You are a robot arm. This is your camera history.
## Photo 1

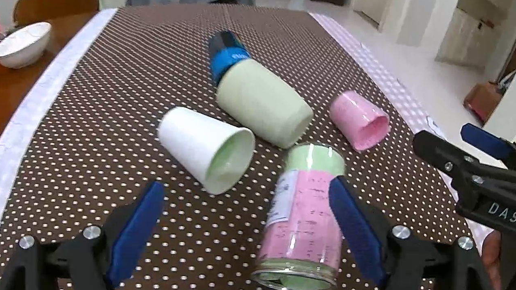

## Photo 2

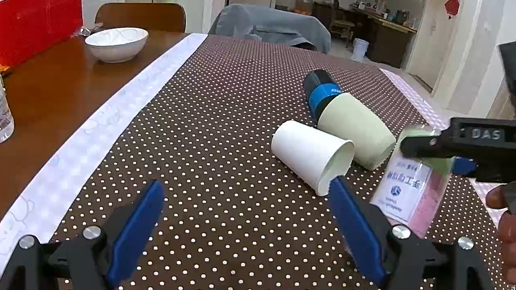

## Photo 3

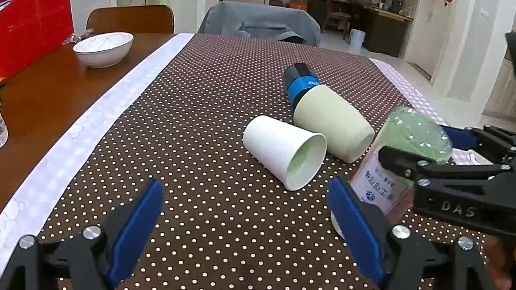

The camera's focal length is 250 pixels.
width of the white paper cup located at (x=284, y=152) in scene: 6.2 cm.
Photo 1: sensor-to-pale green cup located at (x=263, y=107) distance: 28.2 cm.
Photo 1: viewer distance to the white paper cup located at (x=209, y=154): 21.7 cm.
